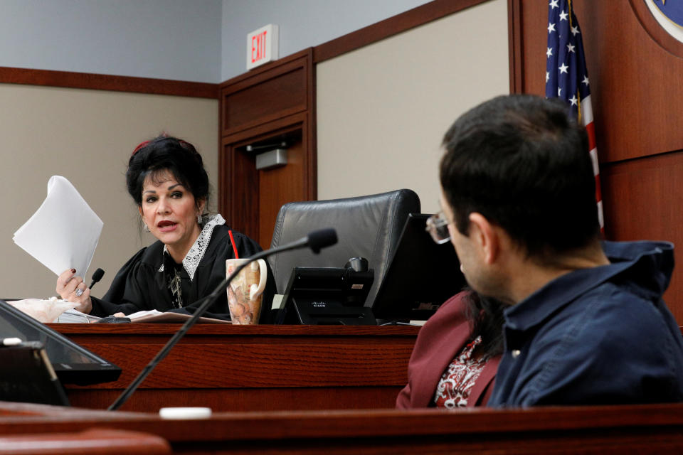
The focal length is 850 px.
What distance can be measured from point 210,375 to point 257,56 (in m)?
3.71

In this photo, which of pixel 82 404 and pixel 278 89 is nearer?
pixel 82 404

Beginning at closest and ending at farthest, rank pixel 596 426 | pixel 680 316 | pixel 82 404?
1. pixel 596 426
2. pixel 82 404
3. pixel 680 316

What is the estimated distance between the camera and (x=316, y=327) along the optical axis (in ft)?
5.68

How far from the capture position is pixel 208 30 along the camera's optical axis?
541cm

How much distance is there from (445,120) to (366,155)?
592 millimetres

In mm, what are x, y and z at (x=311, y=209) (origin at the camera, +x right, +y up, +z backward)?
(-98, 60, -2834)

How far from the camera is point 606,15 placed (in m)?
3.23

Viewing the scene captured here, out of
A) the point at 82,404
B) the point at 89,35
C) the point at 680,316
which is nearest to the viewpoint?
the point at 82,404

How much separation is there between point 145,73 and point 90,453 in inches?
193

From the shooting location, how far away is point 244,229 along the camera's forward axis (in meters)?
5.30

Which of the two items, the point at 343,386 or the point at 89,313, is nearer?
the point at 343,386

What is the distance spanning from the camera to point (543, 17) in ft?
11.4

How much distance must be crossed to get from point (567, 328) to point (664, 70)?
95.0 inches

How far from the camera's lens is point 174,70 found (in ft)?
17.3

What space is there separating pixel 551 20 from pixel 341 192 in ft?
5.53

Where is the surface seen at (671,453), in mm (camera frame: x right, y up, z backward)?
(293, -200, -757)

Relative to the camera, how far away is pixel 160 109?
5219 mm

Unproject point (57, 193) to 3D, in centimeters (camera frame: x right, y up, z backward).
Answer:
(-71, 8, -214)

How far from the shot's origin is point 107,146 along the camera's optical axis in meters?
5.13

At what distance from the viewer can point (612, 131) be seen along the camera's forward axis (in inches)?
125

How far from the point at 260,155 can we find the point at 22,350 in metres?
4.33

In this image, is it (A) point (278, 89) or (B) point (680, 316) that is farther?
(A) point (278, 89)
